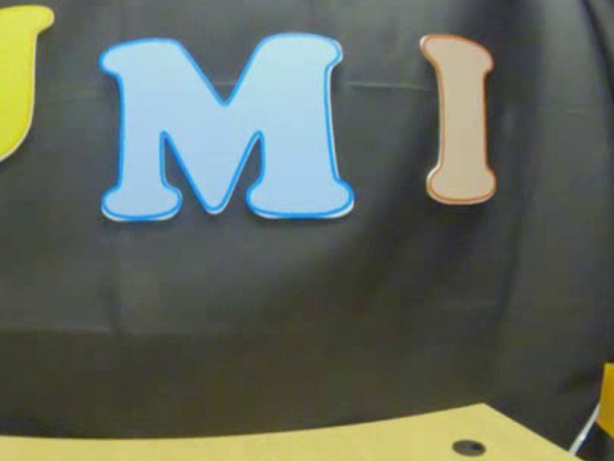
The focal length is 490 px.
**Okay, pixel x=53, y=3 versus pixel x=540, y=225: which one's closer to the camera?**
pixel x=53, y=3

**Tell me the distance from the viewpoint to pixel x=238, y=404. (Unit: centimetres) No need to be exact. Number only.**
69

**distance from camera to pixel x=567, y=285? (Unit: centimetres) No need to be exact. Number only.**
76

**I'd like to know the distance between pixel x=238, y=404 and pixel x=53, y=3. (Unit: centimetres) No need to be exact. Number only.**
76

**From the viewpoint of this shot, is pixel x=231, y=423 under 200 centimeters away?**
yes

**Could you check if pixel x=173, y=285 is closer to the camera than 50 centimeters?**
no

